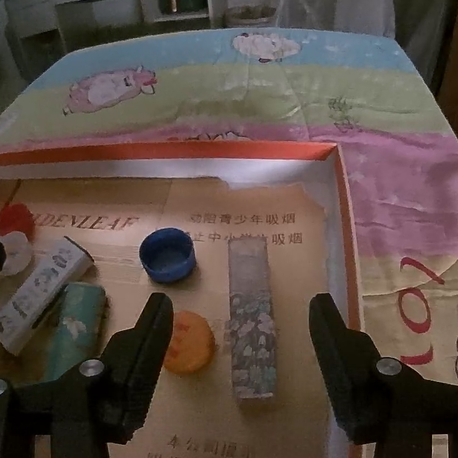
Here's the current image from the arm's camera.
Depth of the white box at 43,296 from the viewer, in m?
around 0.163 m
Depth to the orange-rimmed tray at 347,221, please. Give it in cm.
around 16.7 cm
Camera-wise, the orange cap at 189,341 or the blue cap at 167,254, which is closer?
the orange cap
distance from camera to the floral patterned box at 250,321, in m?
around 0.144 m
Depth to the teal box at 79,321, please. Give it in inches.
around 6.0 in
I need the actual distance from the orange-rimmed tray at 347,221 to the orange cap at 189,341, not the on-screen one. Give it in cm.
around 9.6 cm
